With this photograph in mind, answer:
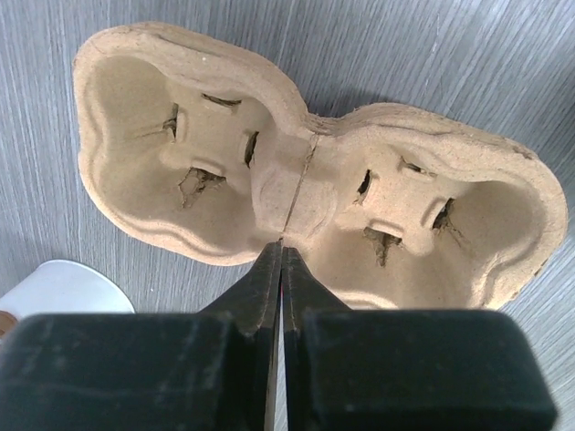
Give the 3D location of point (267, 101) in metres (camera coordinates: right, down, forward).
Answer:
(-0.007, -0.043, 0.135)

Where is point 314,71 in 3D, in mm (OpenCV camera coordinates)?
(14, -76, 188)

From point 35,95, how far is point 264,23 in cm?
16.2

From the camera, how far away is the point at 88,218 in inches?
10.89

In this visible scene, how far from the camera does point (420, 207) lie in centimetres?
19.2

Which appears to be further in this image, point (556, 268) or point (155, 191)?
point (556, 268)

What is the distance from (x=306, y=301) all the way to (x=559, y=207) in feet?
0.367

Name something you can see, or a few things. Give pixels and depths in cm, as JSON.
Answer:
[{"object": "pale bowl", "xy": [58, 288], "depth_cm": 28.3}, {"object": "tan pulp cup carrier", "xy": [313, 197], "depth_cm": 15.0}]

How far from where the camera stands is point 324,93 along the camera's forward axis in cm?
19.2

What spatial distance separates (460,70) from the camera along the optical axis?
0.566ft

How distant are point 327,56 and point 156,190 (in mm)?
114

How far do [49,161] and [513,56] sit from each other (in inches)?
11.58

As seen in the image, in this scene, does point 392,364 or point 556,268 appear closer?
point 392,364

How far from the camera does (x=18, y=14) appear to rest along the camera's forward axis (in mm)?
206

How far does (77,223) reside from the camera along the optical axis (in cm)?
28.2

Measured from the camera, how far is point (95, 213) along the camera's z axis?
0.895 feet

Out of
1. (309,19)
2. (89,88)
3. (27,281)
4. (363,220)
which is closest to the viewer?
(89,88)

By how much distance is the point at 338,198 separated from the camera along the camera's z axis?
6.11 inches
